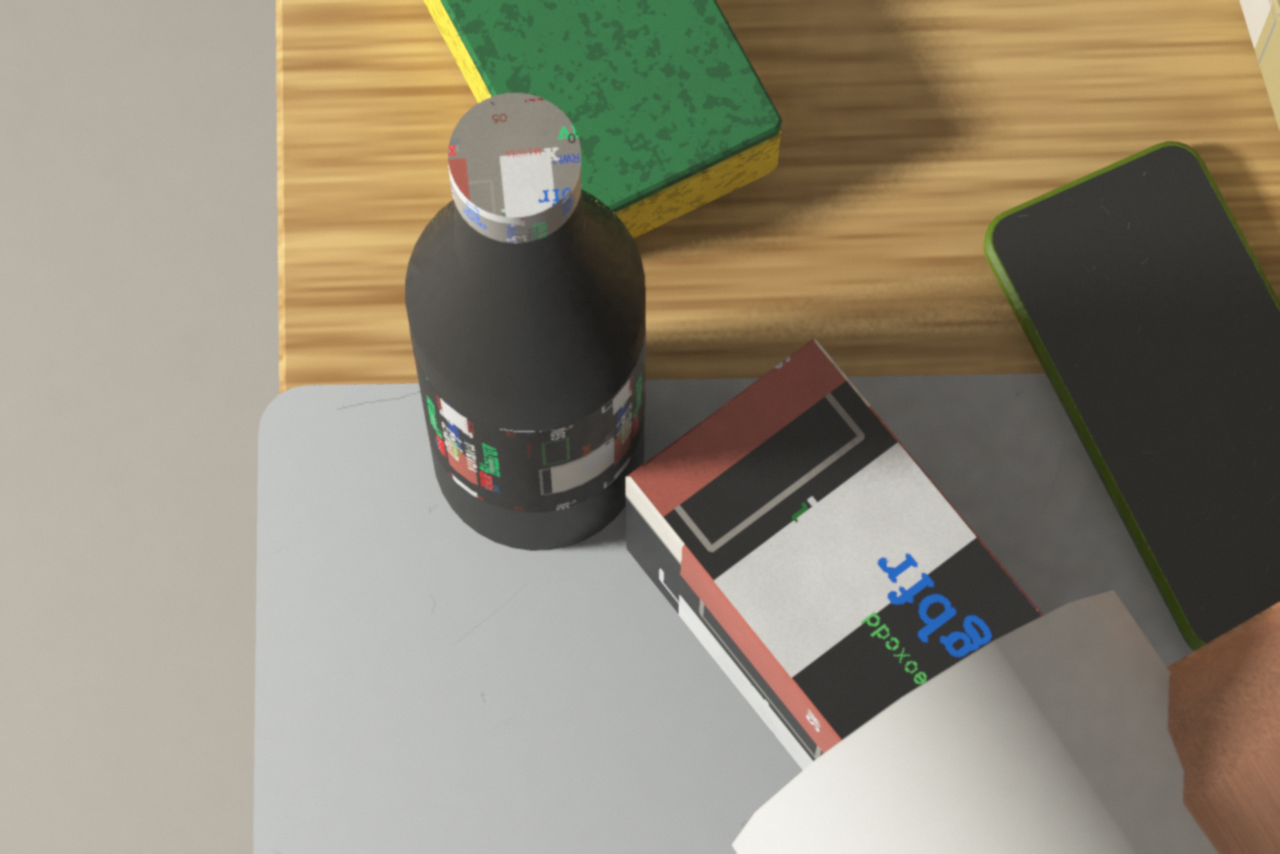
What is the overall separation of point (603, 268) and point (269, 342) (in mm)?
1101

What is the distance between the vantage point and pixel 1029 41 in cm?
112.7

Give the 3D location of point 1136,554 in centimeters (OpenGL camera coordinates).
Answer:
(13.9, -3.6, -108.2)

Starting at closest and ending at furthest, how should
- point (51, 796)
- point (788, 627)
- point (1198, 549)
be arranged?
point (788, 627) < point (1198, 549) < point (51, 796)

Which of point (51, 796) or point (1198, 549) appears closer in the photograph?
point (1198, 549)

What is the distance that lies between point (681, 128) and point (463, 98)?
0.08m

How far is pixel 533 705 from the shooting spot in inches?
42.09

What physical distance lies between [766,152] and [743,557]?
0.14 metres

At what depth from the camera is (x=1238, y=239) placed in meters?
1.10

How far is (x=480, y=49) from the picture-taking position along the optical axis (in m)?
1.09

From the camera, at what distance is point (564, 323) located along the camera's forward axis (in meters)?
0.93

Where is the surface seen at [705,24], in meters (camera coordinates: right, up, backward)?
(0.018, 0.114, -1.091)

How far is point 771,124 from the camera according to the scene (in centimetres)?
108.2

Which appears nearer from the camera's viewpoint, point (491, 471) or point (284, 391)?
point (491, 471)

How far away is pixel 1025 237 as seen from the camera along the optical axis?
3.611 ft

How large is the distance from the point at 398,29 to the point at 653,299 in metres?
0.11

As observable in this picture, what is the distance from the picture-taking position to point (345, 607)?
3.534 feet
